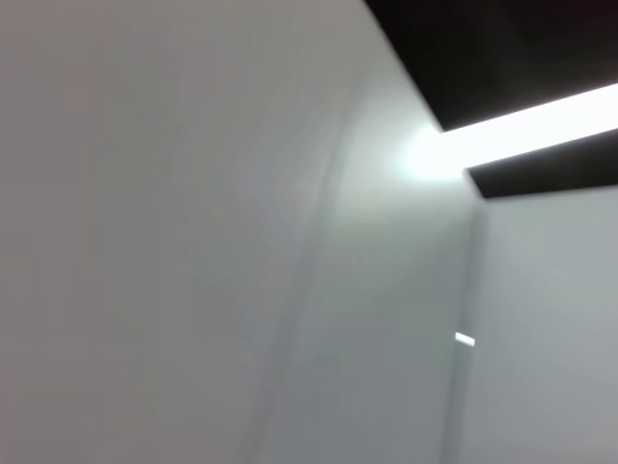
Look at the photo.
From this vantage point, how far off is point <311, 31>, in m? 0.801 meters
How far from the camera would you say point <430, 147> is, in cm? 106.9 centimeters
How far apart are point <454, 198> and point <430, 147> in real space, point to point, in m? 0.102 meters
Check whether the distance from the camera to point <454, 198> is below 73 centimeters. no
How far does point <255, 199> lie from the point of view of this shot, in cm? 67.9 centimeters
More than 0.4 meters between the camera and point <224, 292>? yes
